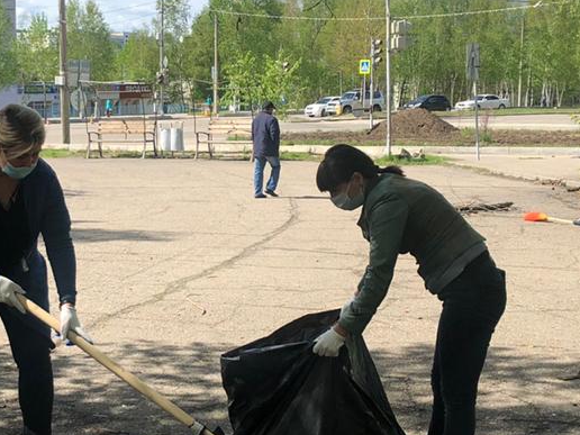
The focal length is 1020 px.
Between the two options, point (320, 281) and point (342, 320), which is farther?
point (320, 281)

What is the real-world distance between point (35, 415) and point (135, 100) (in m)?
75.5

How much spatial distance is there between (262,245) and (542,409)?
240 inches

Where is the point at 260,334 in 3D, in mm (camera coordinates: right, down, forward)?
(-212, 799, 7005)

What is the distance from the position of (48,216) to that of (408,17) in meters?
77.8

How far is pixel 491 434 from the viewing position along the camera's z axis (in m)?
5.13

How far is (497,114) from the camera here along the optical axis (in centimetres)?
6741

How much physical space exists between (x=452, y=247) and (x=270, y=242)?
7626 mm

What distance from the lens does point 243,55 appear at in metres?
63.2

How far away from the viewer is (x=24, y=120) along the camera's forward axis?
12.9ft

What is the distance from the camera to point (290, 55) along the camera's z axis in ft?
236

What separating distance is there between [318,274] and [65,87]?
26.0 metres

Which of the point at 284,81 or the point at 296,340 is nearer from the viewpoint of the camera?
the point at 296,340

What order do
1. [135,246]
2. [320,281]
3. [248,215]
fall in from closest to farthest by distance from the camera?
[320,281] → [135,246] → [248,215]

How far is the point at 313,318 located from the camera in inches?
171

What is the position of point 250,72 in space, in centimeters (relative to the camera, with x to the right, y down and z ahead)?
(-240, -853, 5968)

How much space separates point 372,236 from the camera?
13.1 feet

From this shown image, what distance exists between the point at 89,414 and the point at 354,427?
1.78 m

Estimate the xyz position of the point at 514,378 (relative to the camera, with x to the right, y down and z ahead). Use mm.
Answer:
(1311, 947, 6195)

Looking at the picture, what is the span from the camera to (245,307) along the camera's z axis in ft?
25.9

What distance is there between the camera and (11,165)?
3.97 m

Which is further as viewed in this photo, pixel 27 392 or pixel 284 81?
pixel 284 81

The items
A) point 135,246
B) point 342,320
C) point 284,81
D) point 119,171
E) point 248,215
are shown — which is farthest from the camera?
point 284,81
